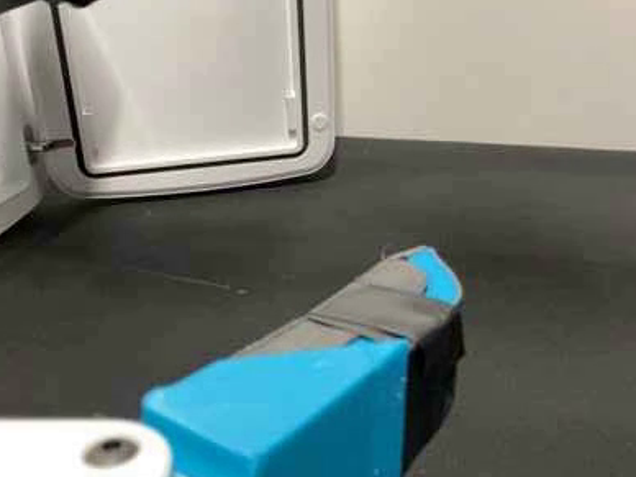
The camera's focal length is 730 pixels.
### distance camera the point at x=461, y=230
0.598 m

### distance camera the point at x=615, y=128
0.765 m

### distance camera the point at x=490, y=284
0.516 m

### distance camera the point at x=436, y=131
0.808 m

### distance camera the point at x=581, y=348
0.445 m

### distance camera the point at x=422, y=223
0.613 m

